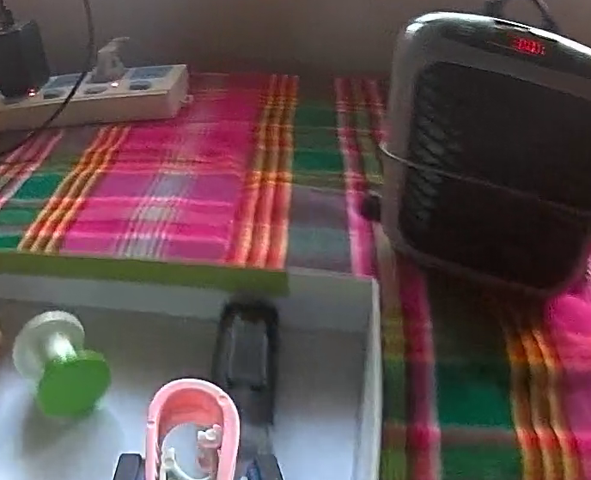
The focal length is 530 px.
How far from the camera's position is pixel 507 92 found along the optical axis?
8.28 inches

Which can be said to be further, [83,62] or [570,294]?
[83,62]

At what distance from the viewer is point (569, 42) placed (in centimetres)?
20.4

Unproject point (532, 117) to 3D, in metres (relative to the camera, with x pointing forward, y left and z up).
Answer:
(0.211, -0.104, 0.056)

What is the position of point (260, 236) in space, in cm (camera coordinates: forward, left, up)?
(29.8, 1.9, 0.2)

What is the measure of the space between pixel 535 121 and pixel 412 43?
0.063m

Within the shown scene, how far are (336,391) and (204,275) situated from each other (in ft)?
0.245

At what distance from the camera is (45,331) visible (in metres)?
0.195

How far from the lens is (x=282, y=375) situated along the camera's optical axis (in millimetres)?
217

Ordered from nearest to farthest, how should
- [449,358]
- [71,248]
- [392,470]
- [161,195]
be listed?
[392,470]
[449,358]
[71,248]
[161,195]

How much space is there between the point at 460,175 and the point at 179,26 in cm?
40.3

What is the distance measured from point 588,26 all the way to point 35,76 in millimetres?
549

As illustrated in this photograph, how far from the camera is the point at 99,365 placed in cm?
18.9

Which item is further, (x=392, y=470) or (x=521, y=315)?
(x=521, y=315)

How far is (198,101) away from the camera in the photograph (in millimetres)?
459

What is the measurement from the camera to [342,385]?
214 mm

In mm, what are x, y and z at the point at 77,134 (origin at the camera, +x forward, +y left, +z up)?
(410, 176, 94)

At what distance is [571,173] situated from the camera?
0.701 feet

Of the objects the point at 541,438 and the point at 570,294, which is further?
the point at 570,294

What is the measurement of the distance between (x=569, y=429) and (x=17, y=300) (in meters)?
0.277

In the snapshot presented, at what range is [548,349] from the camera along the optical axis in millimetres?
239

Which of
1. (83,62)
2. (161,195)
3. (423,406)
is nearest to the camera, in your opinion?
(423,406)

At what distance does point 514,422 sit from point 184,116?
0.345 meters
